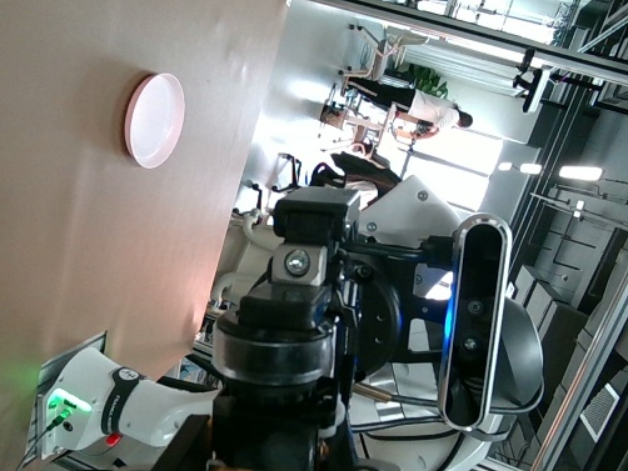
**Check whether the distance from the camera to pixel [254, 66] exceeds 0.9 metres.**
yes

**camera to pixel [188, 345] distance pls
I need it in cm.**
155.5 centimetres

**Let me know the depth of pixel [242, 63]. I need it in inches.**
49.8 inches

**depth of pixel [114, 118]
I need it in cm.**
83.1 centimetres

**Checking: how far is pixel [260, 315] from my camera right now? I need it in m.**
0.149 metres

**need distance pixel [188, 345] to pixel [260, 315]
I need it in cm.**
149.8 centimetres

